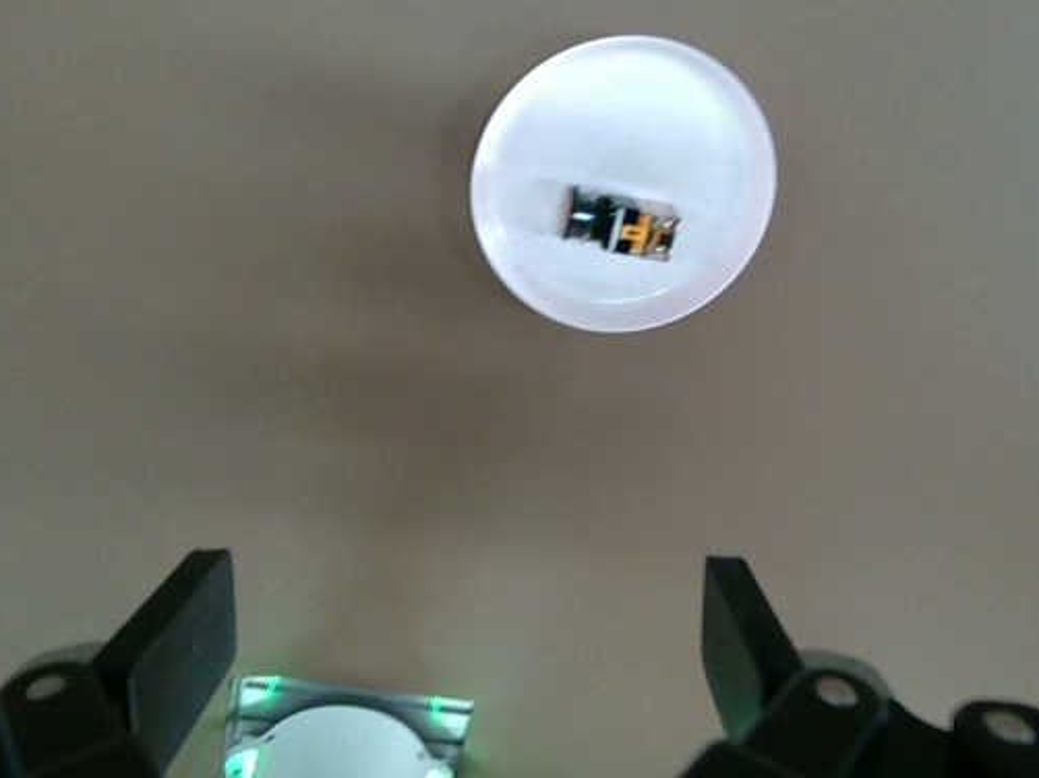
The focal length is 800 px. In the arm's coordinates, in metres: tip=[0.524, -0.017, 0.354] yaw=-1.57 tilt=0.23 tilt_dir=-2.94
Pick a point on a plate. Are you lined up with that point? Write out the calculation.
Plate: pixel (547, 139)
Spot straight below the gripper: (477, 193)
Offset right in the picture ~ 0.043 m
Offset up in the picture ~ 0.032 m
Picture right, in the arm's axes = (cos(yaw), sin(yaw)) = (cos(-1.57), sin(-1.57)) = (0.001, -1.000)
Picture up, in the arm's axes = (-sin(yaw), cos(yaw)) = (1.000, 0.001)
Move = offset right * picture right + offset up * picture up = 0.043 * (0.001, -1.000) + 0.032 * (1.000, 0.001) = (0.032, -0.043) m
Goal = tip + move = (0.524, -0.017) + (0.032, -0.043) = (0.556, -0.060) m
Distance to move = sqrt(0.032**2 + (-0.043)**2) = 0.054 m
Lined up (within 0.02 m)? 0.054 >= 0.02, so no
